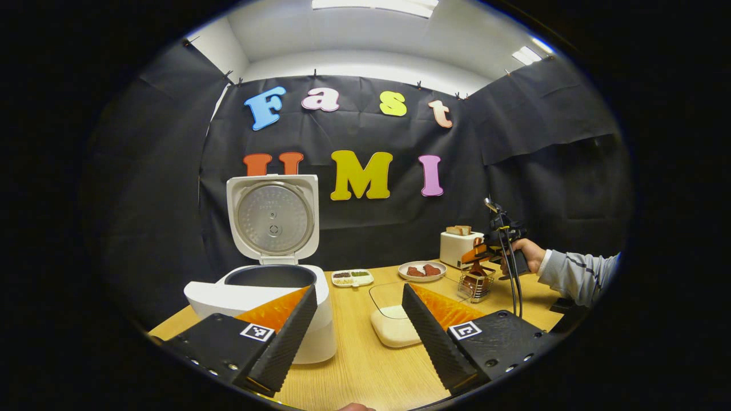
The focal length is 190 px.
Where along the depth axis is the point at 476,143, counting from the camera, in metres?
0.973 metres.
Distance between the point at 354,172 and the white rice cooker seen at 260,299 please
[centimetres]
It's about 79.1 centimetres.
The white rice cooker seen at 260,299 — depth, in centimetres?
The camera is 16.5 centimetres from the white rice cooker seen at 260,299.
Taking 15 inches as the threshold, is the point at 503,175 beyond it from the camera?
Yes.
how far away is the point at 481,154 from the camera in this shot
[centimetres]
It's 97.0 centimetres away.
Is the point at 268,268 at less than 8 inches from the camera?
No.
